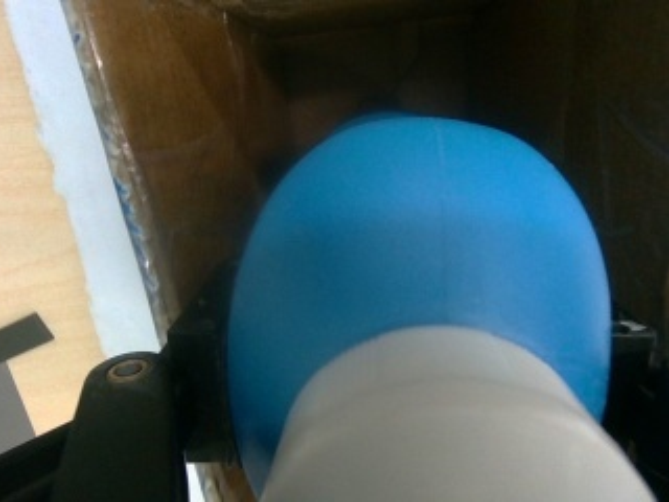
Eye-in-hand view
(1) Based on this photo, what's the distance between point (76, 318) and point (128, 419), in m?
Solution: 0.275 meters
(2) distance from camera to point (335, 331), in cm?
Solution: 6.5 centimeters
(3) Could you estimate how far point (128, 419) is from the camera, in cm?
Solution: 5.9 centimeters
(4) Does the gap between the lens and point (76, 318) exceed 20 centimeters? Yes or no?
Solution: yes
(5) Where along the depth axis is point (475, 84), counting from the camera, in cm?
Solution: 20.7 centimeters
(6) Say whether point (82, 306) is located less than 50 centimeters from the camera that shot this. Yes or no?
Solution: yes
